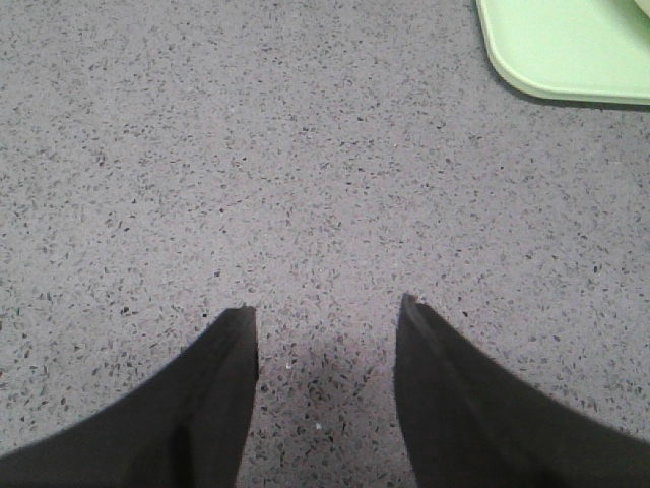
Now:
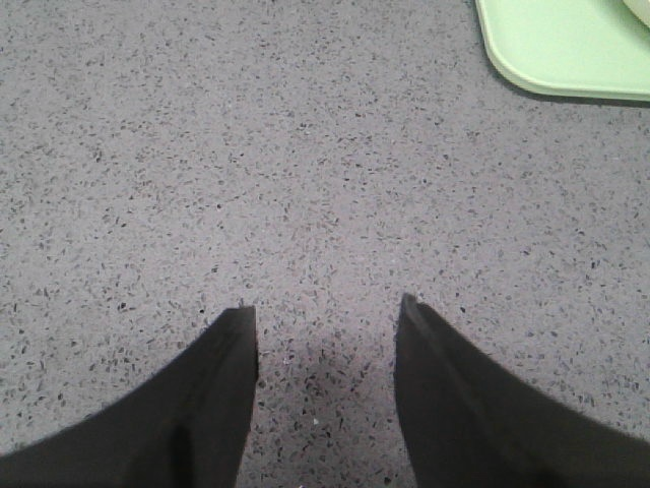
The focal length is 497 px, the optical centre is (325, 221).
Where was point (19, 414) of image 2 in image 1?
[22, 418]
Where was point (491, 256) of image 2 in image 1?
[493, 260]
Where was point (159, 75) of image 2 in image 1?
[162, 79]
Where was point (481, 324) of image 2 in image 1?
[484, 329]
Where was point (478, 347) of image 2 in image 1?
[481, 351]
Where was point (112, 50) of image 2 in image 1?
[115, 54]
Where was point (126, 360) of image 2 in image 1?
[129, 364]
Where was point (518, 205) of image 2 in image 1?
[520, 209]
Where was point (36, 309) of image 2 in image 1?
[39, 313]
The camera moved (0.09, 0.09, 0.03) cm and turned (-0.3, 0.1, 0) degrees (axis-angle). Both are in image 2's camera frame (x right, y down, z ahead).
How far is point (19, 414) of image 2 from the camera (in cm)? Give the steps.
Match in image 1: (22, 418)
Lens distortion: small
Corrected for the turn = (22, 418) rotated by (0.3, -0.1, 0) degrees = (21, 415)
Shift in x = 21 − 19 = 2 px, too small to triangulate
Depth ≈ 18.9 cm
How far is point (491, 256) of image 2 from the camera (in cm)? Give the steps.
Match in image 1: (493, 260)
Lens distortion: small
Corrected for the turn = (493, 260) rotated by (0.3, -0.1, 0) degrees = (492, 257)
Shift in x = 492 − 491 = 1 px, too small to triangulate
Depth ≈ 24.0 cm
